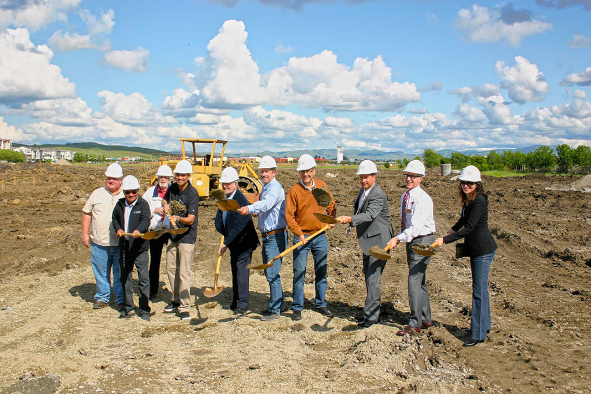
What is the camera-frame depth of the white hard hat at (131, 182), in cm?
580.9
